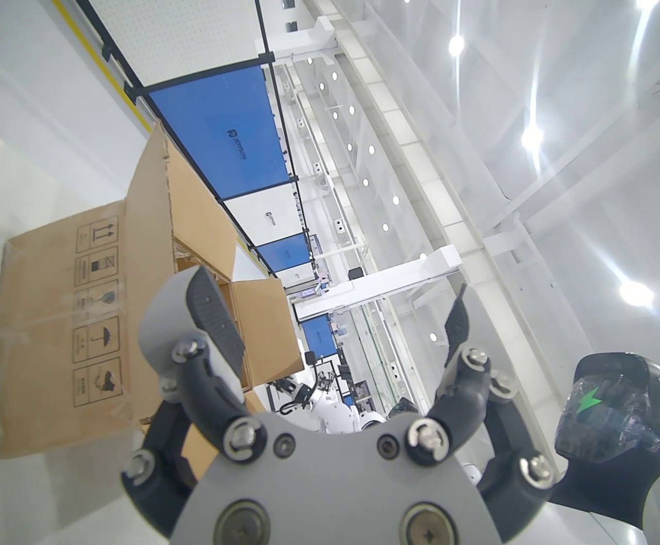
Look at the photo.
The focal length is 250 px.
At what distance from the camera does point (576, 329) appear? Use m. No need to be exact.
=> 3.81 m.
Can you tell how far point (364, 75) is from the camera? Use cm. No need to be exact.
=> 564 cm.
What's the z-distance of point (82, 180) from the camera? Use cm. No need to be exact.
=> 116 cm.
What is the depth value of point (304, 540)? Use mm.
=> 43 mm.
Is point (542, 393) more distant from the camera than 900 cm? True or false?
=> False.
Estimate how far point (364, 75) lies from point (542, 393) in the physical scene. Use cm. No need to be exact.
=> 765 cm.
